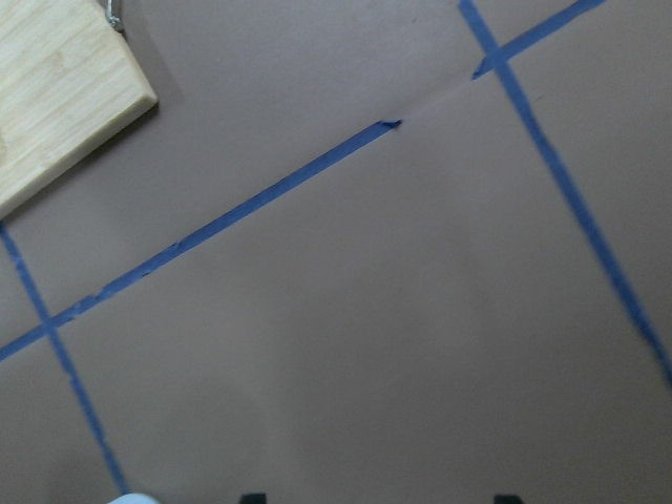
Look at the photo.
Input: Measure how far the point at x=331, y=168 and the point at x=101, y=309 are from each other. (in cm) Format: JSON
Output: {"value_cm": 21.5}
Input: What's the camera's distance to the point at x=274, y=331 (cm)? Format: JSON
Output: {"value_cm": 36.0}
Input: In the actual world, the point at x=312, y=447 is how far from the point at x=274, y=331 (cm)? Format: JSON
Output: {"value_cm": 9.0}
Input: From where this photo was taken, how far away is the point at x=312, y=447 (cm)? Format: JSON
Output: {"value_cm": 35.7}
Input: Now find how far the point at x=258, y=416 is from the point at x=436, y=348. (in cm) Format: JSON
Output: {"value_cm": 14.2}
